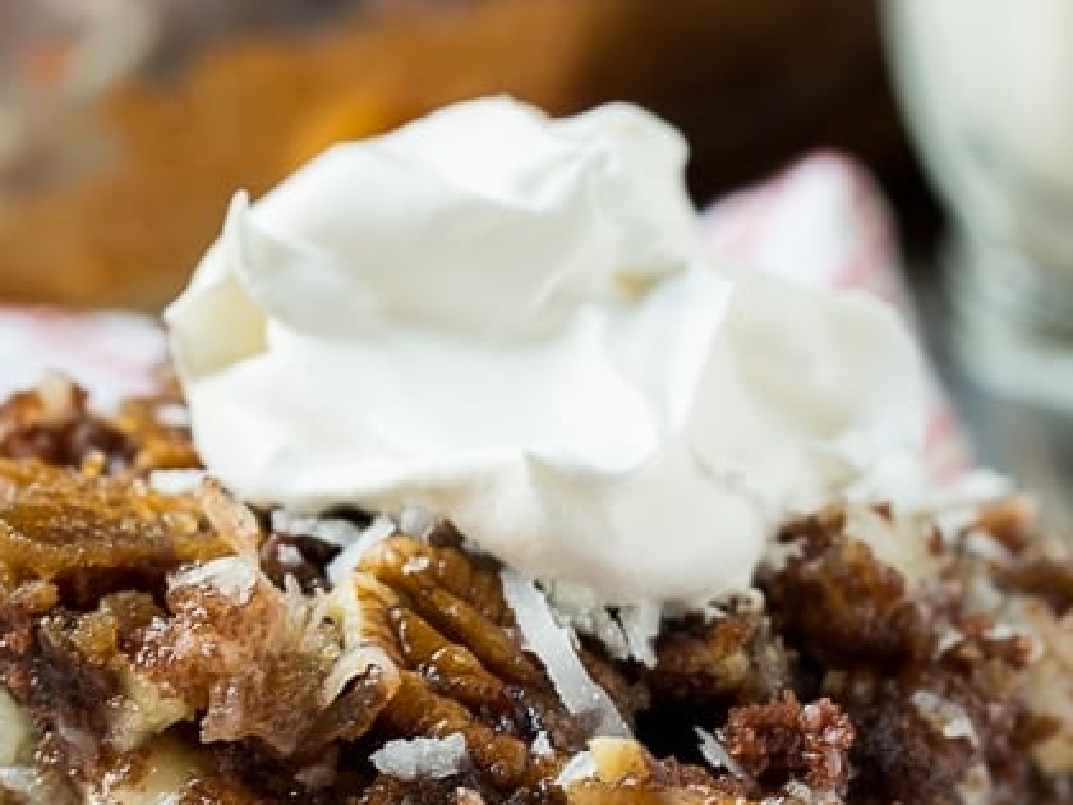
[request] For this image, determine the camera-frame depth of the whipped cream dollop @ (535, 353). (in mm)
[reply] 451 mm
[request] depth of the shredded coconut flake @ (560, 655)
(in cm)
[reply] 42.4 cm
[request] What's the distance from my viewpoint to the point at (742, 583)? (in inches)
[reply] 17.3 in
